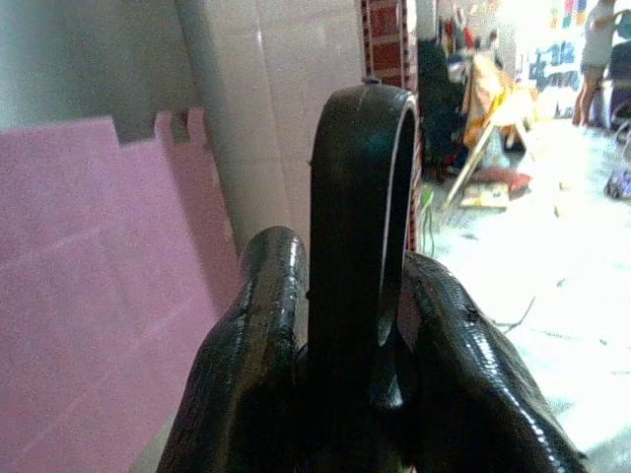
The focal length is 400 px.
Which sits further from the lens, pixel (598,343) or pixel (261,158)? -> Pixel (598,343).
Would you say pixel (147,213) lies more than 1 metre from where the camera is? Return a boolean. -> False
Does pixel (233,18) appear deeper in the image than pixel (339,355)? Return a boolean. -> True
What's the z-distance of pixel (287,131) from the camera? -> About 0.807 metres.
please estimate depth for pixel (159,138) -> About 0.608 metres.
